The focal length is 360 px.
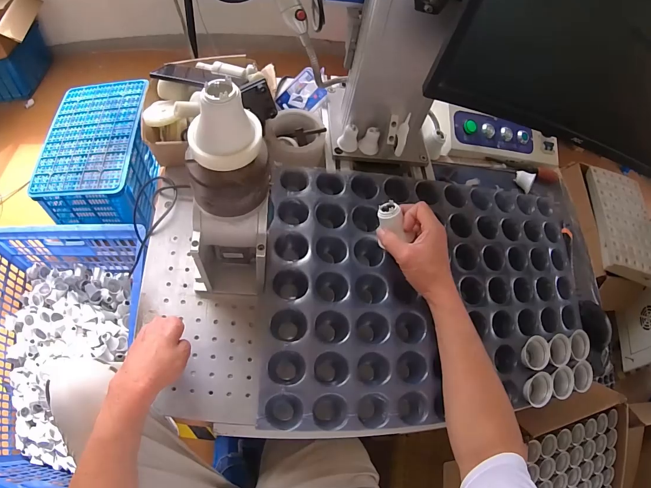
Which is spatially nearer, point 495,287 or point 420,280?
point 420,280

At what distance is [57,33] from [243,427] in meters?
2.465

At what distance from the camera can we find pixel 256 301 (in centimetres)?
50.1

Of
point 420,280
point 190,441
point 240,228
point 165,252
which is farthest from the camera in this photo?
point 190,441

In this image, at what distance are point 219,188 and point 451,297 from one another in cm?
30.9

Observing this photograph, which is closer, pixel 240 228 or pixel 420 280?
pixel 240 228

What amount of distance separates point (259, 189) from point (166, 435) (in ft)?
1.050

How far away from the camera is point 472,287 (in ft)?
1.684

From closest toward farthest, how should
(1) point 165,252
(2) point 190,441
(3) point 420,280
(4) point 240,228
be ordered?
(4) point 240,228, (3) point 420,280, (1) point 165,252, (2) point 190,441

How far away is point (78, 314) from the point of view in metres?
0.984

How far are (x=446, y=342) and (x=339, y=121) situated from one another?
39.4 cm

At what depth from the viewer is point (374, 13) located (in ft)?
1.261

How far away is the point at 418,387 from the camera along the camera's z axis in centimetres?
43.2

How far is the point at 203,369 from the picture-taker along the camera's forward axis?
1.444 feet

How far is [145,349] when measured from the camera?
0.344 meters

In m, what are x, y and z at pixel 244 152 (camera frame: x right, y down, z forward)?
(-0.065, -0.075, 0.283)

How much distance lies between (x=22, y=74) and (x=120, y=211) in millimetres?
1476

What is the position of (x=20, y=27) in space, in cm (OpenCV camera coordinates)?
(-171.3, -124.7, 123.7)

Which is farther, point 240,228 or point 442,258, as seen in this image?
point 442,258

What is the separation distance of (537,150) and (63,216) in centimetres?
162.9

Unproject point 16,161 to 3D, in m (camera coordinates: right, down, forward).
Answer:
(-1.730, -0.445, 1.455)

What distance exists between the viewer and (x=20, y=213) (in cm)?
129.9

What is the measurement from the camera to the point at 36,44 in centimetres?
144.6
